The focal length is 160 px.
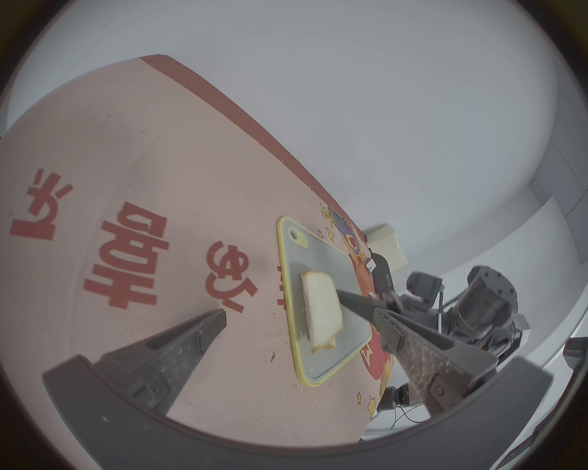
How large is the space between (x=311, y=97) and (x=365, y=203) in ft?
1.53

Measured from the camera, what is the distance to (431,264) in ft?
4.22

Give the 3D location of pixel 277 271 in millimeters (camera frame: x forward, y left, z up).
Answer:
(162, 18, -37)

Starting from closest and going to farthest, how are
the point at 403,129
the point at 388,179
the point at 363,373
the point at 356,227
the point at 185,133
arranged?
1. the point at 185,133
2. the point at 363,373
3. the point at 403,129
4. the point at 388,179
5. the point at 356,227

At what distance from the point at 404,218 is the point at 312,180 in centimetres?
66.0

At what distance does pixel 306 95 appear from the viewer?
282 millimetres

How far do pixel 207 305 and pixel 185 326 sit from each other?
30 millimetres

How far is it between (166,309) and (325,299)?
141 millimetres

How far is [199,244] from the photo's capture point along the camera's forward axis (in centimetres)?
10.6

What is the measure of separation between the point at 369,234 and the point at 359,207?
0.821 ft

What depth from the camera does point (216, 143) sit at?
0.553ft

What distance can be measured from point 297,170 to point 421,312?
1.208 feet

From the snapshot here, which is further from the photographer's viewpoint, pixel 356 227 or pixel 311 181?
pixel 356 227

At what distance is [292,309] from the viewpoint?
5.84 inches

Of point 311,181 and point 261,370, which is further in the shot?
point 311,181

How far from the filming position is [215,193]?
0.14 m

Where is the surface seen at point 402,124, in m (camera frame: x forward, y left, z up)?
(0.348, -0.309, 0.323)

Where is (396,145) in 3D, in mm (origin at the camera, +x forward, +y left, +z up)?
(410, -317, 284)

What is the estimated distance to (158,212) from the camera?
0.09 meters

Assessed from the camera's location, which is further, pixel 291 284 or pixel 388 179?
pixel 388 179

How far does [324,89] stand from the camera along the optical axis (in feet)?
0.89

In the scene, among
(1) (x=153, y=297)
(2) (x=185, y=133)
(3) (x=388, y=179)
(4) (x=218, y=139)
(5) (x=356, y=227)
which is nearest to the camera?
(1) (x=153, y=297)

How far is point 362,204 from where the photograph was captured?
640 mm
